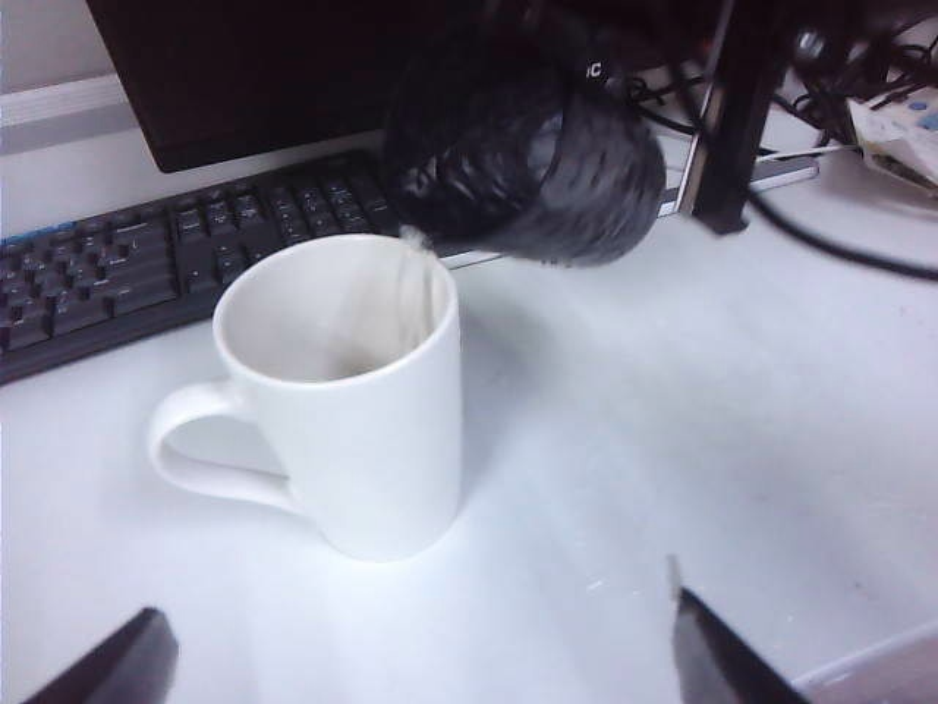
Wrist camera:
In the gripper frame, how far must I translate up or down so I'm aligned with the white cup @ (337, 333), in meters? Move 0.049 meters down.
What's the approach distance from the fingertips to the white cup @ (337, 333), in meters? The white cup @ (337, 333) is 0.185 meters ahead.
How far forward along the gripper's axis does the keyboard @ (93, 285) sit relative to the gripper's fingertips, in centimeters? That'd be 31.2 centimeters.
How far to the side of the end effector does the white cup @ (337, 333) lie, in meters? 0.053 meters to the left, approximately.
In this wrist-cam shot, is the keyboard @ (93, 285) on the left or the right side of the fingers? Easy: left.
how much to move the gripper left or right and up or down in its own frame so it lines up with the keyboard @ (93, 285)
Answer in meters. Move 0.232 meters to the left and 0.082 meters down.
